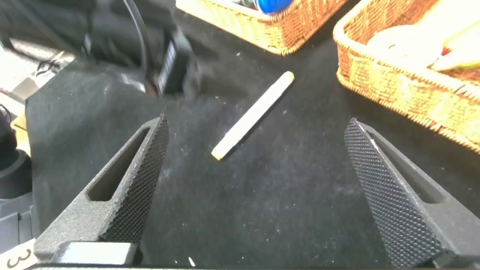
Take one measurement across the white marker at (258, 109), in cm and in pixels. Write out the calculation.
Physical size ≈ 15.5 cm
Edge pixels: (214, 156), (292, 73)
Size in pixels = √((292 - 214)² + (156 - 73)²) = 114 px
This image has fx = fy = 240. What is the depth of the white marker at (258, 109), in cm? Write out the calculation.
Depth = focal length × physical size / size in pixels = 240 × 15.5 / 114 = 32.6 cm
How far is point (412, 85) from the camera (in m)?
0.218
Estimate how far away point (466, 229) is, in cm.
6.8
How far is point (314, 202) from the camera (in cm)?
24.6
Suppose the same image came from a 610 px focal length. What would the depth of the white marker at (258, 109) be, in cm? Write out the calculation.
Depth = focal length × physical size / size in pixels = 610 × 15.5 / 114 = 82.9 cm
